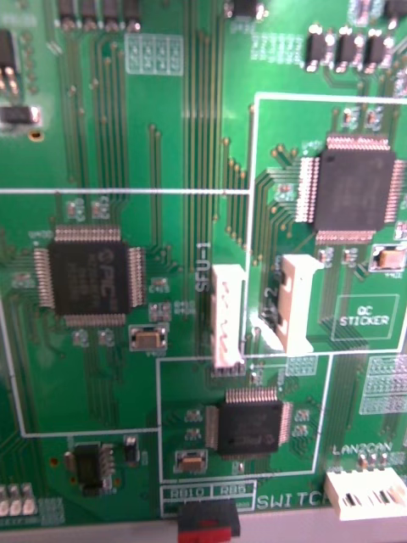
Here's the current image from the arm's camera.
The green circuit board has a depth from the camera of 4.1 cm.
